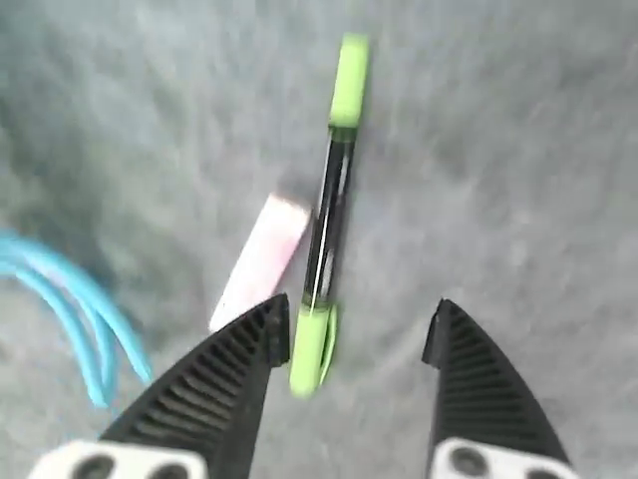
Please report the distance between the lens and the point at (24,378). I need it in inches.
7.9 inches
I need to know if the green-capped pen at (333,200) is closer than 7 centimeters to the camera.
no
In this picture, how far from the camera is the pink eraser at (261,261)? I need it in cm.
17.0 centimeters
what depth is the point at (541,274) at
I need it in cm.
17.9 centimeters
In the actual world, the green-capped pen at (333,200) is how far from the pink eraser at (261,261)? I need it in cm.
3.6 centimeters
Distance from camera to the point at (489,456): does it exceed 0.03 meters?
yes
